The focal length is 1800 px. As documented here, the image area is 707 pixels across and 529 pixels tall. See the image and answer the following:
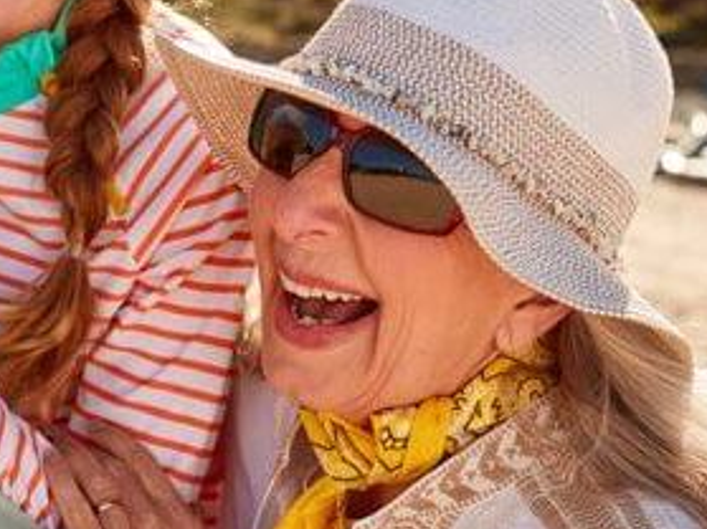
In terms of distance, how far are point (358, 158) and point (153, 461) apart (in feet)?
2.25

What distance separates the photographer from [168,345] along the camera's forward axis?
295cm

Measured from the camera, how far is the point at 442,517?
7.75 ft

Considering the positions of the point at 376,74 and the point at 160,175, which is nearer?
the point at 376,74

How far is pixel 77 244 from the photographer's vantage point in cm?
294

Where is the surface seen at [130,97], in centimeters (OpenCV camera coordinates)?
(-38, -28, 304)

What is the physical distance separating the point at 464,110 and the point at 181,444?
0.91 meters

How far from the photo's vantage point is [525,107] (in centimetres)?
228

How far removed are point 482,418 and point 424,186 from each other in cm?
33

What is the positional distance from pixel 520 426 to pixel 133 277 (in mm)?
808

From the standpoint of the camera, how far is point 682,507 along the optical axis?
7.39ft

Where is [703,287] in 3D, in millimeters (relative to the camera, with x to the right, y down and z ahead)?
(3433, 206, 18877)

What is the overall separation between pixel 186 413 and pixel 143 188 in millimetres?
379

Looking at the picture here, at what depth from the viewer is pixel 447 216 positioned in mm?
2352

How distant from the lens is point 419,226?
236 cm

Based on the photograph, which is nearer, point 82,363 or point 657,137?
point 657,137

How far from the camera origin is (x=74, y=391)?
9.87ft

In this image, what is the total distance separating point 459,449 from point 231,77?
2.08 feet

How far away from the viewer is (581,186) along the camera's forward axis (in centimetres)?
230

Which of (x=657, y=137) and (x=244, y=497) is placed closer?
(x=657, y=137)

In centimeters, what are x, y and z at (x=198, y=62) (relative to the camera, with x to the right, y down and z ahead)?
(-23, -31, 271)
